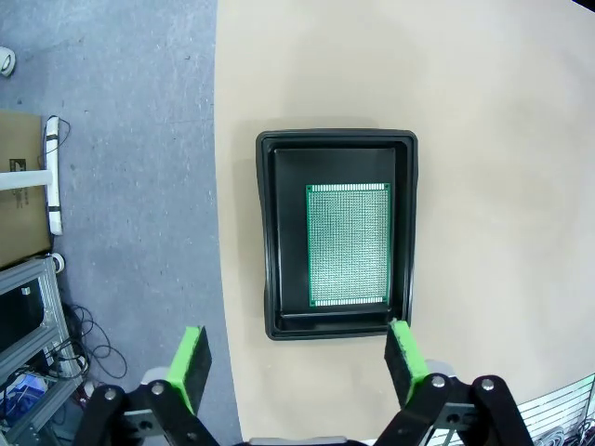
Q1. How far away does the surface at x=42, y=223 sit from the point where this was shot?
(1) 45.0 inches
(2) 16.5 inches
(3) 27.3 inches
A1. (1)

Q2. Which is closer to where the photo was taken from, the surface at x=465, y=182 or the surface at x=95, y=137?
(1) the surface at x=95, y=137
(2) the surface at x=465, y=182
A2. (2)

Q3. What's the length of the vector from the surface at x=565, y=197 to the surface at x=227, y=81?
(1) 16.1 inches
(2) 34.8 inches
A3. (1)

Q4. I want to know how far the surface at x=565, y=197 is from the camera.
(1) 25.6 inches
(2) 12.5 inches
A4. (2)

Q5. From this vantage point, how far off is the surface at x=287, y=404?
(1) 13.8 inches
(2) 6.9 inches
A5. (1)

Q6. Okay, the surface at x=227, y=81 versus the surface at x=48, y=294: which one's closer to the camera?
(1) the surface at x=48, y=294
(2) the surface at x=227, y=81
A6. (2)

